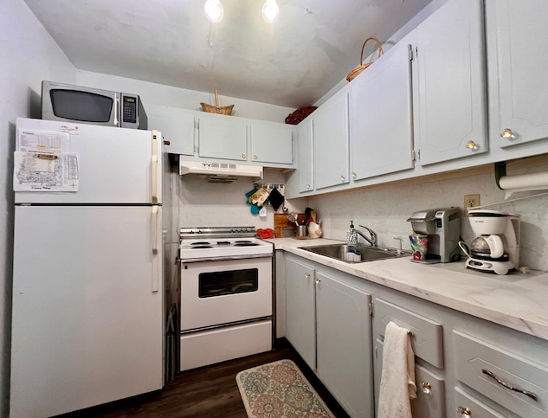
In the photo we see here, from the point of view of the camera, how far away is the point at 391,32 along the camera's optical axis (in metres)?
1.62

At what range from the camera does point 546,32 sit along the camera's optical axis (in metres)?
0.71

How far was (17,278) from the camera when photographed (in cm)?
122

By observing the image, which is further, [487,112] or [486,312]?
[487,112]

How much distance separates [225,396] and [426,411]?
1232 millimetres

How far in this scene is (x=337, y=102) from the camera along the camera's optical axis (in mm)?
1745

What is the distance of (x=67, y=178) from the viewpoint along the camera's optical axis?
1.30 metres

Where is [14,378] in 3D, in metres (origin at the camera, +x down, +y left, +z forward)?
(0.94, 1.44, 1.20)

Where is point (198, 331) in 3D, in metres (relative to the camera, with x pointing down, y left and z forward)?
(0.97, 0.60, 1.71)

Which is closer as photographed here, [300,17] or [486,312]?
[486,312]

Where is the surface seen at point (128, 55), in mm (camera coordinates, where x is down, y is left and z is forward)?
(-1298, 1232, 1829)

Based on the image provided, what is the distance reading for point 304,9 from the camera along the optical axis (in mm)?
1384

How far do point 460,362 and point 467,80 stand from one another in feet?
3.59

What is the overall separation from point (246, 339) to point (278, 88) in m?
2.46

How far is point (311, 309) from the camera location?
1563 mm

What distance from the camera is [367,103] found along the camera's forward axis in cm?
145

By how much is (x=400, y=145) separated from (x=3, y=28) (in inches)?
92.5

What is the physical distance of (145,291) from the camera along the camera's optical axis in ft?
4.67

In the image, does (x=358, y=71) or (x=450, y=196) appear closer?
(x=450, y=196)

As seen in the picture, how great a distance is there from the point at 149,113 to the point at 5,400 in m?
2.11

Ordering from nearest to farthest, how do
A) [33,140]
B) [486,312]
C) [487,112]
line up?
[486,312] < [487,112] < [33,140]

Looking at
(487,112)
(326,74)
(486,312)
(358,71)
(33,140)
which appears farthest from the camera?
(326,74)

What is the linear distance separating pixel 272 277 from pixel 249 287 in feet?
0.71
